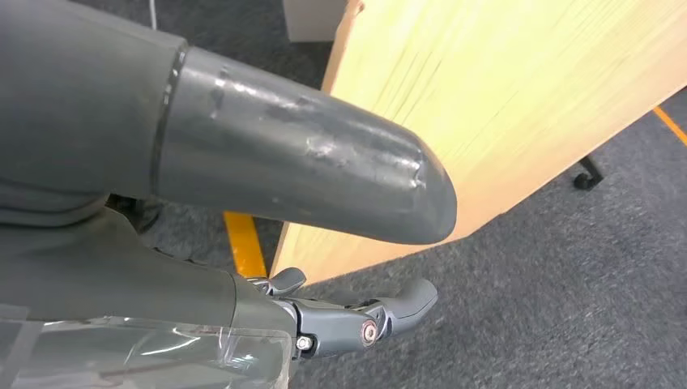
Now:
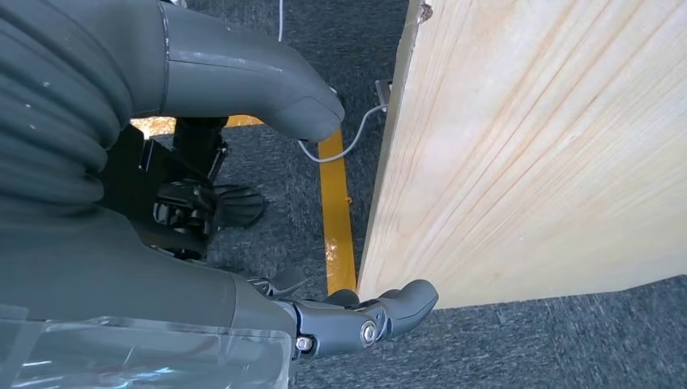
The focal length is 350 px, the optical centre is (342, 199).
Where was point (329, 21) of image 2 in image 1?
[200, 26]
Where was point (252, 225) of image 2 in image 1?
[148, 228]
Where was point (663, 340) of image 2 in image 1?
[496, 266]
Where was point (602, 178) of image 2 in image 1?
[445, 125]
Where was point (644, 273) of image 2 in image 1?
[478, 216]
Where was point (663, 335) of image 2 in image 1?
[495, 262]
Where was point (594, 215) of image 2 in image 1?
[443, 158]
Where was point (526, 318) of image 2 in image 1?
[408, 269]
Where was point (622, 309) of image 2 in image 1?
[469, 250]
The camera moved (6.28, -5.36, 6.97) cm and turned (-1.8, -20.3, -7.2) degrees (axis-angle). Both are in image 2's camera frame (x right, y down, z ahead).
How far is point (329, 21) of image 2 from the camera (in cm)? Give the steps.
In image 1: (200, 26)
Lens distortion: small
Without the rotation = (200, 26) rotated by (1.8, 20.3, 7.2) degrees = (351, 16)
Parallax in x = 351 − 329 = 22 px
Pixels from centre = 351 − 342 = 9 px
Depth = (focal length × move right − pixels from centre × move ahead) / parallax = (350 × 6.28 − 9 × 6.97) / 22 = (2198 − 62.73) / 22 = 2135.27 / 22 = 97.1 cm
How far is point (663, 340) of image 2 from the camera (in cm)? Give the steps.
In image 1: (496, 266)
Lens distortion: small
Without the rotation = (496, 266) rotated by (1.8, 20.3, 7.2) degrees = (665, 303)
Parallax in y = 303 − 340 = -37 px
Pixels from centre = 303 − 199 = 104 px
Depth = (focal length × move down − pixels from centre × move ahead) / parallax = (350 × (-5.36) − 104 × 6.97) / (-37) = (-1876 − 724.88) / (-37) = -2600.88 / (-37) = 70.3 cm
